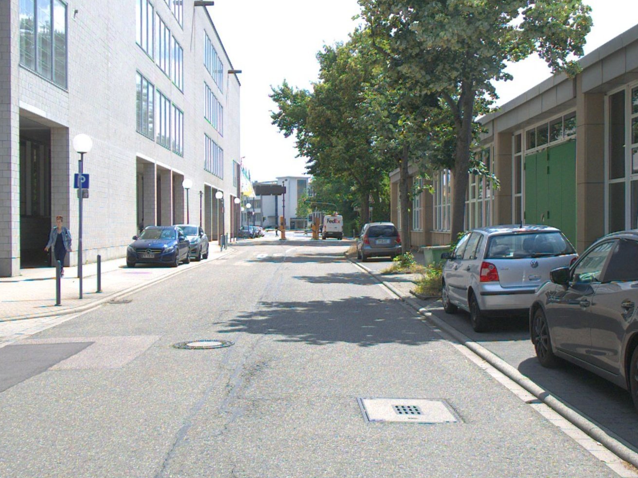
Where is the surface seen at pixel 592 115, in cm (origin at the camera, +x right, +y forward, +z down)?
(605, 1729, -260)

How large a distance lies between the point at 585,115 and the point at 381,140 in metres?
10.4

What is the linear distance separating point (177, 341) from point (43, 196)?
2476cm

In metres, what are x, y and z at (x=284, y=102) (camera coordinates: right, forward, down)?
(-3.08, 70.47, -11.69)

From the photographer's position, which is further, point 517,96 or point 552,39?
point 517,96

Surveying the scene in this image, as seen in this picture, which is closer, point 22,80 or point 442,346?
point 442,346

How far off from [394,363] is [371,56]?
10.6 m

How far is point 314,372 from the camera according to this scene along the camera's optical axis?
844 cm

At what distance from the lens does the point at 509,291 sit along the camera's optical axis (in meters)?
11.0

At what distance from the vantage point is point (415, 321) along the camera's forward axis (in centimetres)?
1310

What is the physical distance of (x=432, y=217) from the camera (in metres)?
40.4

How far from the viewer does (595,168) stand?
17336 millimetres

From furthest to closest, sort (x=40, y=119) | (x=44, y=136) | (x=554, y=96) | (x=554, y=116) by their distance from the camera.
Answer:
1. (x=44, y=136)
2. (x=40, y=119)
3. (x=554, y=116)
4. (x=554, y=96)

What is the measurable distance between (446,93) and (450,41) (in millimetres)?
3884

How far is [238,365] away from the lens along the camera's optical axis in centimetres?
883

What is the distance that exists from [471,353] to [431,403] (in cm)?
293

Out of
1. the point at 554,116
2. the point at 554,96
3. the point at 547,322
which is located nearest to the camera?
the point at 547,322

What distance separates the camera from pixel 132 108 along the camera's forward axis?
38646 mm

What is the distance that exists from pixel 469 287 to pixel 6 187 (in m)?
15.7

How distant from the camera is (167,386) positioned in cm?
765

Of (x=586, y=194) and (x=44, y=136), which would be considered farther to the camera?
(x=44, y=136)

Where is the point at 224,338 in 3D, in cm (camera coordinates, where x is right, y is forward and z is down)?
(-132, 1099, 133)

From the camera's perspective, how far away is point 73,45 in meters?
28.5
